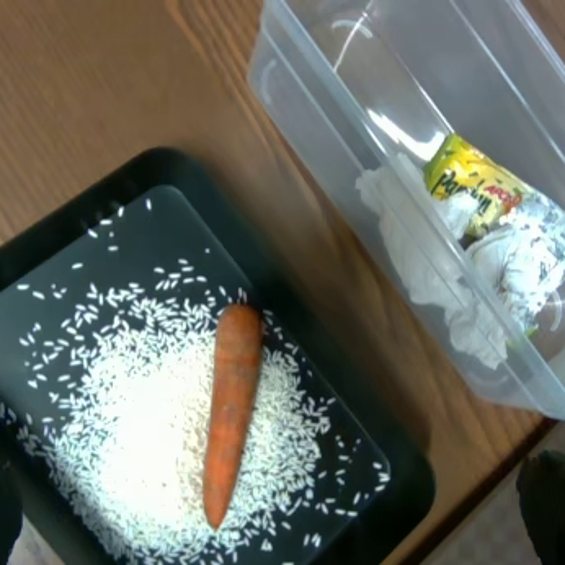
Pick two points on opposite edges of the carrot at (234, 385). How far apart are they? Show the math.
True size ≈ 12.6 cm
Opposite edges: (222, 519), (242, 306)
Size in pixels = sqrt((242 - 222)^2 + (519 - 306)^2) = 214 px
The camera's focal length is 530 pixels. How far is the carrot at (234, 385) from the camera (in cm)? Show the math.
Depth = focal length * true size / size in pixels = 530 * 12.6 / 214 = 31.2 cm
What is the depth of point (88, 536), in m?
0.303
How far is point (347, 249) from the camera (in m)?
0.365
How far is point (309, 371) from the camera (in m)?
0.345
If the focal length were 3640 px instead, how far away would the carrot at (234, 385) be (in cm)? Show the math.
Depth = focal length * true size / size in pixels = 3640 * 12.6 / 214 = 214.3 cm
